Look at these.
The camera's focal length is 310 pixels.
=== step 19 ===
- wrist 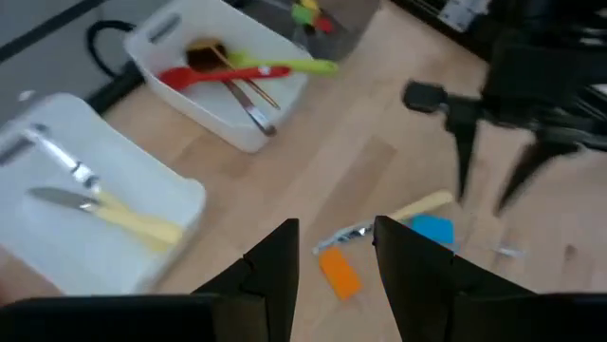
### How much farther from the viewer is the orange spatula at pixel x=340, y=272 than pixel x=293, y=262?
11.0in

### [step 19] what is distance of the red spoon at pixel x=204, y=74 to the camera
15.5in

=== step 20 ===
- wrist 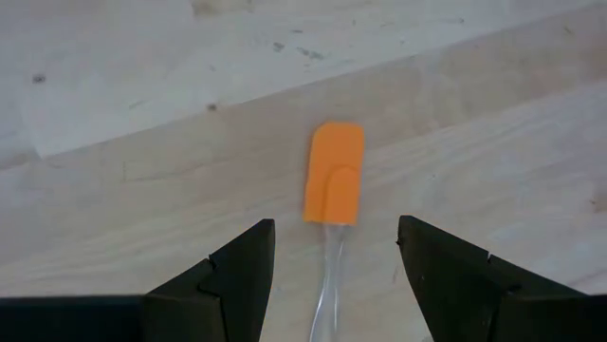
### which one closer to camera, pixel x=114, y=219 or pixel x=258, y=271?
pixel x=258, y=271

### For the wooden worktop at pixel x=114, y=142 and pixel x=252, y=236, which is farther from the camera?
the wooden worktop at pixel x=114, y=142

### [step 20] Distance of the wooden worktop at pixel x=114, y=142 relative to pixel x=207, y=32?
3.0in

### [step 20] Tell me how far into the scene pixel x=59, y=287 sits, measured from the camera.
6.6in

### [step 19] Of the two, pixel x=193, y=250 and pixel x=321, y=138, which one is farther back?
pixel x=321, y=138

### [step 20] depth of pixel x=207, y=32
6.3in

